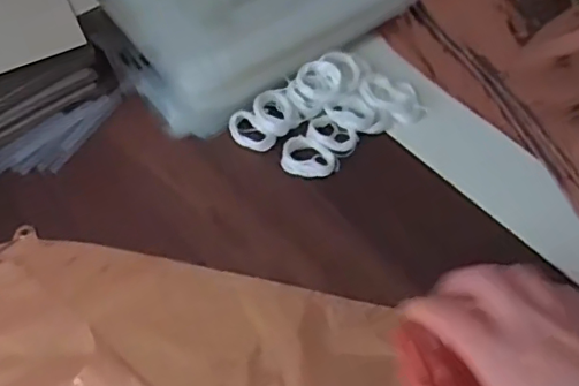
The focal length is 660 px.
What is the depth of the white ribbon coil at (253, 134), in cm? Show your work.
Edges: (233, 114), (269, 150)
True size ≈ 3.6 cm
Apparent size = √((269 − 233)² + (150 − 114)²) = 51 px
Distance from the camera = focal length × true size ÷ apparent size = 660 × 3.6 ÷ 51 = 46.6 cm
